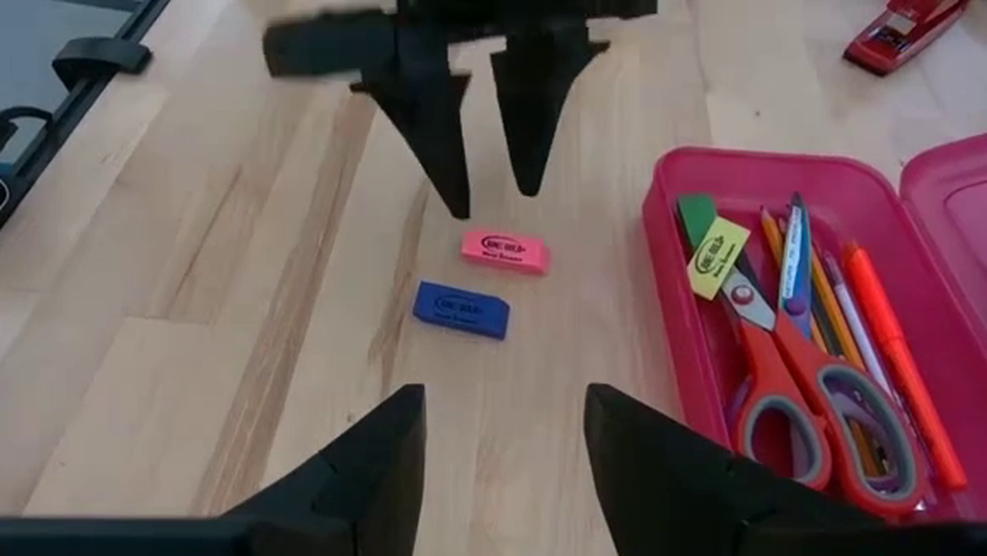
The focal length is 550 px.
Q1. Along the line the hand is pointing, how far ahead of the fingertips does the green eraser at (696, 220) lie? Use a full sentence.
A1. Along the tool axis, the green eraser at (696, 220) sits beyond the tool tip by 22.5 cm.

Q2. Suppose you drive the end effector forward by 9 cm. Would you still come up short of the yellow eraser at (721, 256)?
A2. Yes

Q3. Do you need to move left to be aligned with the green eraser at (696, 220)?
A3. No

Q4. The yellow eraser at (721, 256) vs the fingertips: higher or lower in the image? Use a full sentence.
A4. In the image, the yellow eraser at (721, 256) appears higher than the fingertips.

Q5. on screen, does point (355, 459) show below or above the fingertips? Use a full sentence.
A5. Point (355, 459) appears below the fingertips in the camera image.

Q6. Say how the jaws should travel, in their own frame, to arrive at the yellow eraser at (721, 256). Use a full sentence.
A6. Move the gripper 13.6 cm right, 2.2 cm down and 19.6 cm forward.

